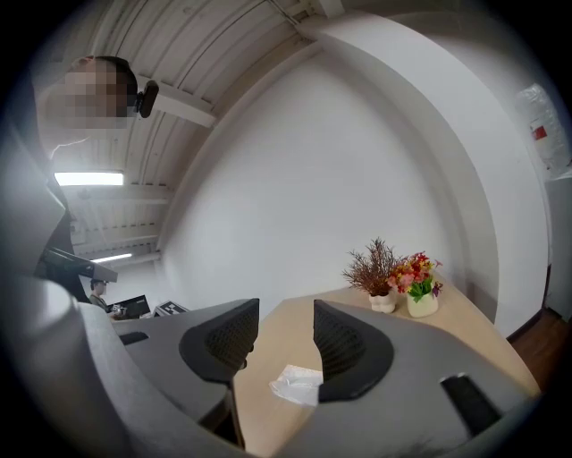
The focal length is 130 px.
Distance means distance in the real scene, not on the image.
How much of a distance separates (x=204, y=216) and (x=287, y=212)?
3.962 ft

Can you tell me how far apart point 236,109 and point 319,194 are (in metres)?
1.30

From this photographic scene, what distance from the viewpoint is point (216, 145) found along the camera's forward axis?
53.80 inches

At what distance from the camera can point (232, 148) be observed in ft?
4.03

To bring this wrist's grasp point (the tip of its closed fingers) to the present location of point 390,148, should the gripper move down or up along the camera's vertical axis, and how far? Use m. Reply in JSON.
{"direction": "up", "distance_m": 0.534}

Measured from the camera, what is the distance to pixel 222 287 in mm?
1511

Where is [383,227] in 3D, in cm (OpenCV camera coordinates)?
(55.9, -1.4, 68.4)

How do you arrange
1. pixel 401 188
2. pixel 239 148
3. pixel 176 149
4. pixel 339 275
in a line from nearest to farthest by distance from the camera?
pixel 401 188 < pixel 339 275 < pixel 239 148 < pixel 176 149

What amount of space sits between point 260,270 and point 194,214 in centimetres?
135.3

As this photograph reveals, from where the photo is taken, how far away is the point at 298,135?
886 mm

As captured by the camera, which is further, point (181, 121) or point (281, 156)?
point (181, 121)

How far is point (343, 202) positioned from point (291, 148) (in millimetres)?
563

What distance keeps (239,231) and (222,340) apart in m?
1.26

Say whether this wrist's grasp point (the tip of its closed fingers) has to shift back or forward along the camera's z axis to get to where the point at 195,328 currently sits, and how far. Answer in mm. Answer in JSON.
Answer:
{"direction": "back", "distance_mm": 55}

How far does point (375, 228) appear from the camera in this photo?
27.81 inches

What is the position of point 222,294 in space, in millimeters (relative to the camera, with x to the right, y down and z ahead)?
(-837, 833, 1548)

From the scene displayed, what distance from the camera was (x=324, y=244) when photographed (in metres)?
0.87

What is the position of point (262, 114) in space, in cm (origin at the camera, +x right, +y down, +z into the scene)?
(-23.2, -108.7, 102.7)

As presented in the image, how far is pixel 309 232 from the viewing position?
915 mm

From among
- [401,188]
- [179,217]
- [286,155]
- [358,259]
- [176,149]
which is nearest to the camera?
[358,259]

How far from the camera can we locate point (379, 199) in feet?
2.24

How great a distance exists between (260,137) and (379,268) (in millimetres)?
1283

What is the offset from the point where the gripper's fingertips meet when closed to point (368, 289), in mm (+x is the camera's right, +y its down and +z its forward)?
(316, 171, 336)

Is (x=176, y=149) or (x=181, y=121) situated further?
(x=176, y=149)

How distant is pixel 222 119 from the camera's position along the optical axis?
114.3cm

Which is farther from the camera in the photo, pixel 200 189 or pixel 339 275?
pixel 200 189

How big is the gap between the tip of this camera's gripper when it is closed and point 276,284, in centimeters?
106.4
